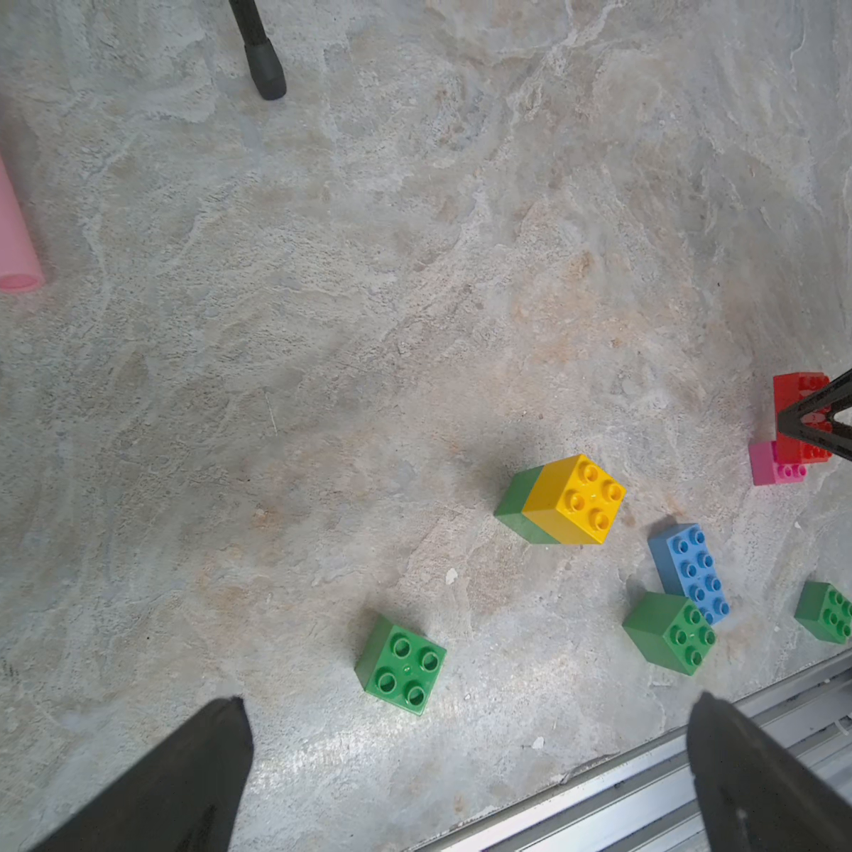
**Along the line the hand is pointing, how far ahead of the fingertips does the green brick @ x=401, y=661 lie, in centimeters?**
9.9

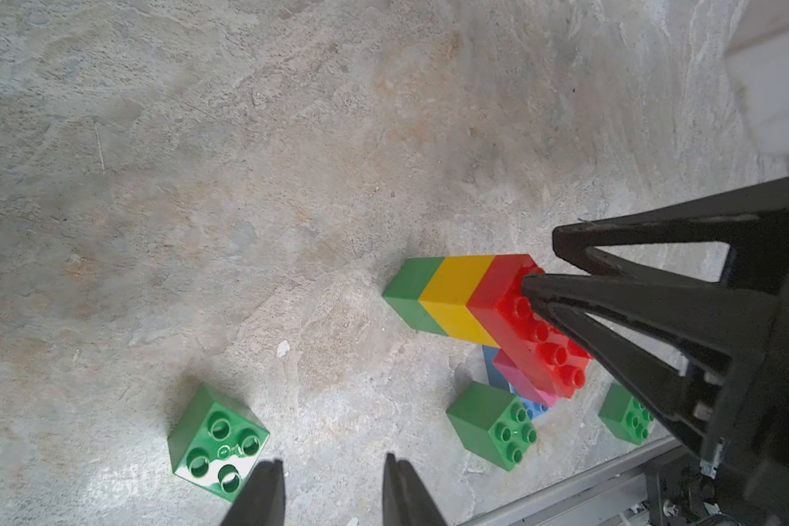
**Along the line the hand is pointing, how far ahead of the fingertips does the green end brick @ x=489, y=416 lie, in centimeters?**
11.7

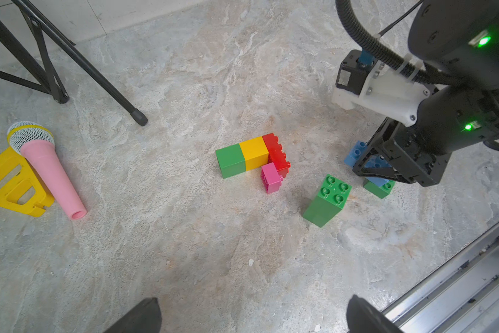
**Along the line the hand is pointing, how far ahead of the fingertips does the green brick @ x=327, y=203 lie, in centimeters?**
13.7

